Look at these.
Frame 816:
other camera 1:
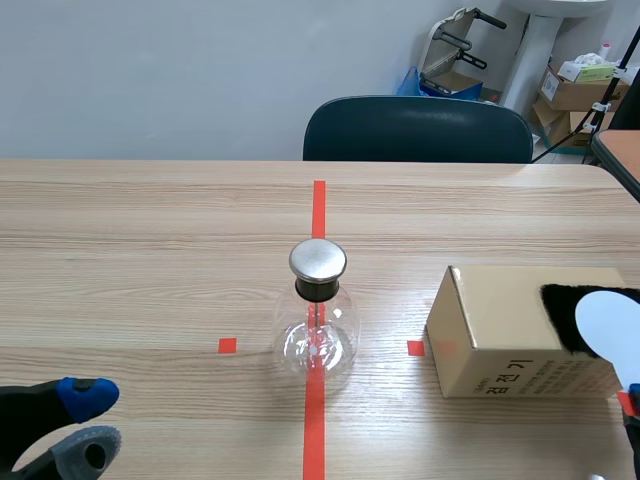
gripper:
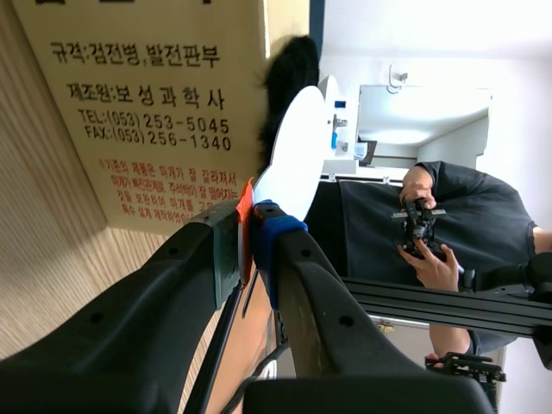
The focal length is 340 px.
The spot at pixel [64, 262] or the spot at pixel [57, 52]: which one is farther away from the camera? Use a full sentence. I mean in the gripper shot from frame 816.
In terms of distance to the camera, between the spot at pixel [64, 262] and the spot at pixel [57, 52] the larger belongs to the spot at pixel [64, 262].

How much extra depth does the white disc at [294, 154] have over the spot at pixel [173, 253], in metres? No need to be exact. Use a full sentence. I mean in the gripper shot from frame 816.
How much farther the white disc at [294, 154] is than the spot at pixel [173, 253] from the camera: 0.08 m.

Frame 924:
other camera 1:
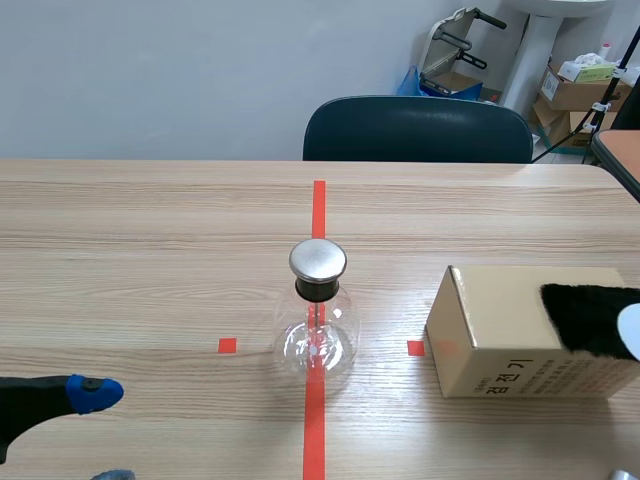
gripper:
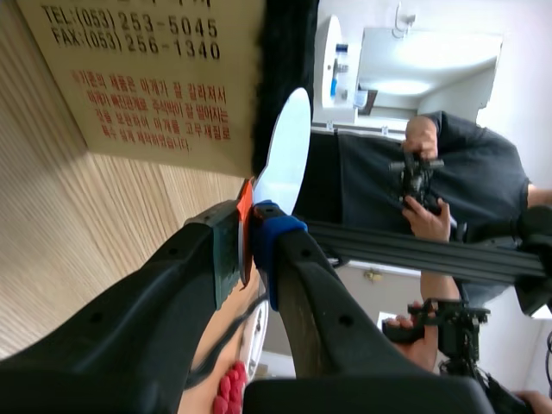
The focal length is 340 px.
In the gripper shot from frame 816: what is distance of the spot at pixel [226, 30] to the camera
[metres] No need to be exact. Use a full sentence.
The camera depth at the spot at pixel [226, 30] is 0.12 m.

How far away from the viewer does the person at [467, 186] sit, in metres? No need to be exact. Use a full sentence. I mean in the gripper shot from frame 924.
From the look of it, the person at [467, 186] is 0.99 m from the camera.

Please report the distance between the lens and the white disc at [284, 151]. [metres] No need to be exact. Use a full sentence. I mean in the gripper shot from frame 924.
The distance from the camera to the white disc at [284, 151] is 0.15 m.

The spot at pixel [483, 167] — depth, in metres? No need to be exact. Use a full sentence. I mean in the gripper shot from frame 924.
The range from the camera to the spot at pixel [483, 167] is 1.00 m.

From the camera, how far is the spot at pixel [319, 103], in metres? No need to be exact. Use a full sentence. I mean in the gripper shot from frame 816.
Relative to the camera, the spot at pixel [319, 103] sits at a depth of 0.17 m.

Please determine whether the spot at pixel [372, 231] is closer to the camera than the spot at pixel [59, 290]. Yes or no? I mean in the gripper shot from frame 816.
No

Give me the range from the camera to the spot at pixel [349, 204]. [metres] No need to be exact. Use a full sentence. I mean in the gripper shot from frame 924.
The distance between the camera and the spot at pixel [349, 204] comes out to 1.02 m.

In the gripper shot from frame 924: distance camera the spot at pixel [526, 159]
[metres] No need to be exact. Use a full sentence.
Relative to the camera, the spot at pixel [526, 159] sits at a depth of 2.34 m.

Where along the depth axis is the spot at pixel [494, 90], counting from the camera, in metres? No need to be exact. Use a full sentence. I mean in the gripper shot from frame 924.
From where the picture was taken, the spot at pixel [494, 90] is about 2.31 m away.

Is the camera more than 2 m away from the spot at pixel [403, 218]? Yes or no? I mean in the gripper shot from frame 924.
No

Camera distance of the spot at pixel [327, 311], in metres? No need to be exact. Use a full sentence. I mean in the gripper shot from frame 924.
The camera is separated from the spot at pixel [327, 311] by 0.06 m.

